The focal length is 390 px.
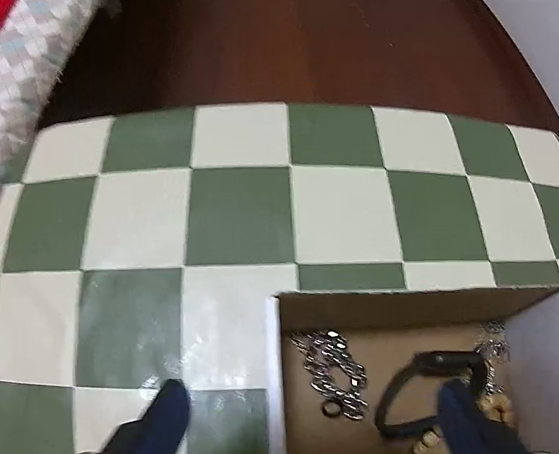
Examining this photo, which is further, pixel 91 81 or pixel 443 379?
pixel 91 81

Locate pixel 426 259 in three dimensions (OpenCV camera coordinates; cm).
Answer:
(10.5, 2.2, 26.4)

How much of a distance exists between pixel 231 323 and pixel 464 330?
159mm

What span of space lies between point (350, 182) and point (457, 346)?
14.4 centimetres

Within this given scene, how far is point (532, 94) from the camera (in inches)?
40.25

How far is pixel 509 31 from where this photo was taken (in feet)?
3.607

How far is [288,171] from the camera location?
11.42 inches

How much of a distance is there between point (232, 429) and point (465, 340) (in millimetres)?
167

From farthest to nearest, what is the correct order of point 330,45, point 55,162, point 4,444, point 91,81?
point 330,45 → point 91,81 → point 55,162 → point 4,444

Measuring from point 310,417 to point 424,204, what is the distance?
0.588 feet

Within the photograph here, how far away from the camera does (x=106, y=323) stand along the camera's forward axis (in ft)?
0.755

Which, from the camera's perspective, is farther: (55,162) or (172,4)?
(172,4)

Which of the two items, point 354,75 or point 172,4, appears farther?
point 172,4

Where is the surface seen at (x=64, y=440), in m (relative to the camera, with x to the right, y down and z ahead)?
(-0.143, 0.130, 0.192)

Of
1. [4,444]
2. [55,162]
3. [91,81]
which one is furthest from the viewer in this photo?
[91,81]

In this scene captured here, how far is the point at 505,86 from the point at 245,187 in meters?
1.193

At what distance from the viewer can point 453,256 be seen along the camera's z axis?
0.267 metres

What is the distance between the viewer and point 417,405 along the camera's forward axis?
21.6 centimetres

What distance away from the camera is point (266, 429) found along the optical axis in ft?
0.678

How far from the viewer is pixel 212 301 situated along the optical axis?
0.793ft

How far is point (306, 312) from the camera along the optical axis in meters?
0.196

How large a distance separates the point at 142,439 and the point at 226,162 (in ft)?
0.764

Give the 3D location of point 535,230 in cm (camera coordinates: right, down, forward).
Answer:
(22.2, -0.4, 28.5)
